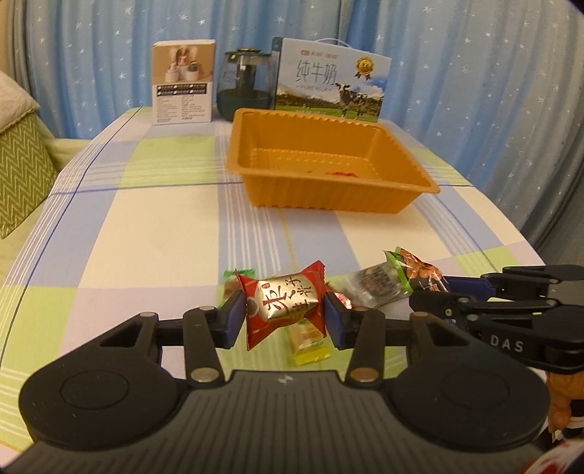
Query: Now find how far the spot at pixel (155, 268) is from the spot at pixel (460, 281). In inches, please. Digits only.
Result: 10.8
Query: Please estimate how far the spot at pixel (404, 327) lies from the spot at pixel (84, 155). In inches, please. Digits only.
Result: 21.4
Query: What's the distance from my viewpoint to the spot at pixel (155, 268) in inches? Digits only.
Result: 9.7
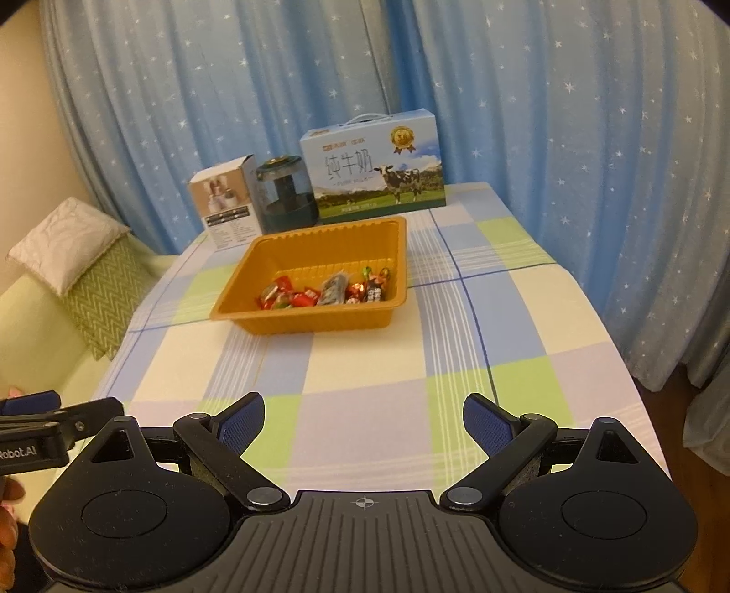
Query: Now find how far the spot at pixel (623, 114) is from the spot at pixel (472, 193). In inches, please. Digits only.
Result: 19.8
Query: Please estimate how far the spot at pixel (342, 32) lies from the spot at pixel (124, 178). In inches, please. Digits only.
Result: 46.2
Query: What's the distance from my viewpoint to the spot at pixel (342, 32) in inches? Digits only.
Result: 23.2
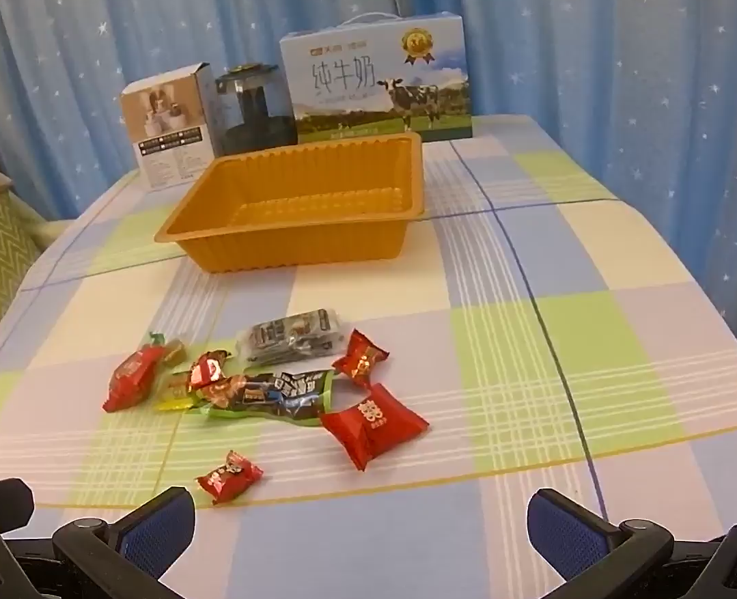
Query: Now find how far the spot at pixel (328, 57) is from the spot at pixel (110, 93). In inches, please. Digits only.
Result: 28.8
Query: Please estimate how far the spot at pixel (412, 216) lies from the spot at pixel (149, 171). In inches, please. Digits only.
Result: 21.6
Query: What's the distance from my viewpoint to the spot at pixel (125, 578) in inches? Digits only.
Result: 2.5
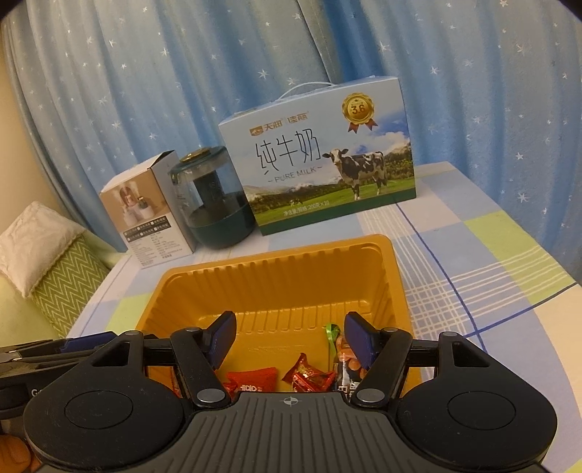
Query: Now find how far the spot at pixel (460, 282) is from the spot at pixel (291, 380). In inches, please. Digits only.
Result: 8.2
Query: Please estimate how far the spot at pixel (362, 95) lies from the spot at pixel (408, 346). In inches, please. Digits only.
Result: 14.2
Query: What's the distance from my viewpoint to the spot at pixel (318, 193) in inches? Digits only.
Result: 16.5
